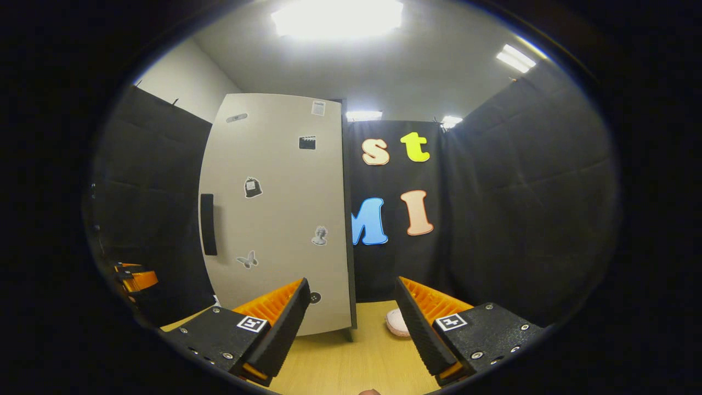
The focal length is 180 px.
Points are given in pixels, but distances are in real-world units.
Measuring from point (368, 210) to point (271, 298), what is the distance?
34.31 inches

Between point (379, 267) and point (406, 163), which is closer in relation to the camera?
point (379, 267)

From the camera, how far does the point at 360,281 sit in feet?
2.84

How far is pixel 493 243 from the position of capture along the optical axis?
23.82 inches

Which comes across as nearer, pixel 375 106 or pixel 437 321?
pixel 437 321

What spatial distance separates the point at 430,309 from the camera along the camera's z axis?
8.7 cm

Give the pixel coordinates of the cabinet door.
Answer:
[274,219]

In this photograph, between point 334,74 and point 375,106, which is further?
point 375,106

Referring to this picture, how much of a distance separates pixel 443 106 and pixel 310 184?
279.9 centimetres

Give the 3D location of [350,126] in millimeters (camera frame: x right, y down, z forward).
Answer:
(-7, -618, 1160)

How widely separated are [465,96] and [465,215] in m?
2.21

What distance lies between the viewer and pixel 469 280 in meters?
0.68

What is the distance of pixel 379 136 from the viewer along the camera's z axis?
112.2cm

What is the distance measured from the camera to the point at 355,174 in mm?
1037

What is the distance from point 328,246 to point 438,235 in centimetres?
76.7

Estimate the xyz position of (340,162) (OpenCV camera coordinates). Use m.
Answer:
(-0.027, -0.106, 0.402)

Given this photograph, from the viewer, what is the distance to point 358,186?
1009 millimetres

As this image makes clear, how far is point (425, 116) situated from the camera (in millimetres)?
2421
